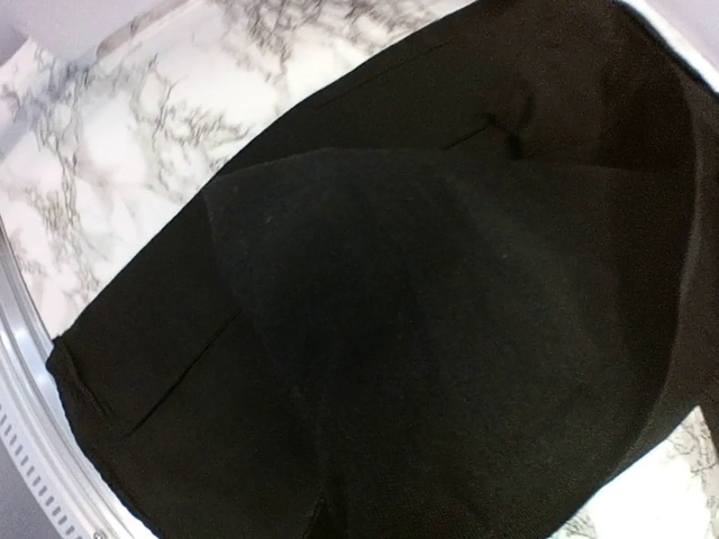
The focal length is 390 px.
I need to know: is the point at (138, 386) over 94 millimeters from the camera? yes
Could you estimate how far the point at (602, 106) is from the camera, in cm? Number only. 25.6
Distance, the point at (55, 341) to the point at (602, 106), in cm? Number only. 47.9
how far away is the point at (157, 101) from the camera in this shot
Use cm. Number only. 28.3
